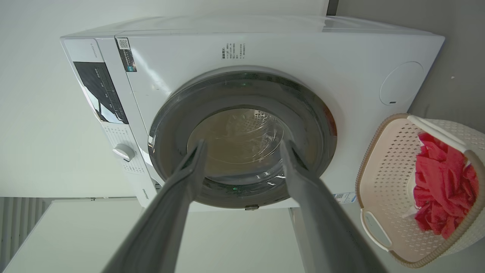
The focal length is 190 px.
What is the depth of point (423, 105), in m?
0.47
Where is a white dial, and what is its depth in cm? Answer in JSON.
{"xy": [122, 150], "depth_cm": 51.0}
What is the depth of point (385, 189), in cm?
52.4
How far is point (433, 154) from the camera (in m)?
0.38
